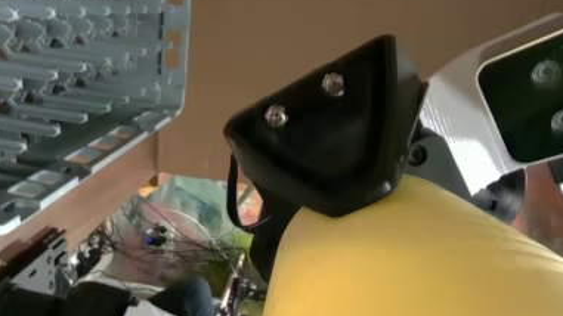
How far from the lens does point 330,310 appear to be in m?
0.08

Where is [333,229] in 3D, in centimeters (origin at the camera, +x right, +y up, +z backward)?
(1.1, -1.6, -10.6)

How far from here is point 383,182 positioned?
11.2cm

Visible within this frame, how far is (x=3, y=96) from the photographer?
0.46m

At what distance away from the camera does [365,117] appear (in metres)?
0.14

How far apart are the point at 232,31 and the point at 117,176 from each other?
0.33 metres

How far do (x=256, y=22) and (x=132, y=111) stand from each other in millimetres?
308

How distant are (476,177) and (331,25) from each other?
716 mm

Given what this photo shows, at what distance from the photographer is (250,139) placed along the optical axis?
6.20 inches

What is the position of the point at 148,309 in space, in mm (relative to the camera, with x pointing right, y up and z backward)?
(-137, -156, -478)

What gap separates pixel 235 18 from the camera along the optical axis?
34.47 inches

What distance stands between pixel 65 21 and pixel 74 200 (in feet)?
0.82

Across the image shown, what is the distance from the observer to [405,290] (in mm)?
74

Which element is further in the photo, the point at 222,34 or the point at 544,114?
the point at 222,34

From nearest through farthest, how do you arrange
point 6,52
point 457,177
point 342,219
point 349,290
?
point 349,290 < point 342,219 < point 457,177 < point 6,52

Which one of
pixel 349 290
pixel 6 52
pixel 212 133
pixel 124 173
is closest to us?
pixel 349 290

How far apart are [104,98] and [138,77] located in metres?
0.10

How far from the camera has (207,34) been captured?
0.89 meters

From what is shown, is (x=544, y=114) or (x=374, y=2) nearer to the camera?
(x=544, y=114)

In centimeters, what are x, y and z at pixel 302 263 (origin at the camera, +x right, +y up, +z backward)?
(0.4, -2.2, -9.9)

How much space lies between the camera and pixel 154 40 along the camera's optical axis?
739 millimetres

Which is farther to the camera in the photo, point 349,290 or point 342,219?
point 342,219

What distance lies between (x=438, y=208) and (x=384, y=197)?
0.01m
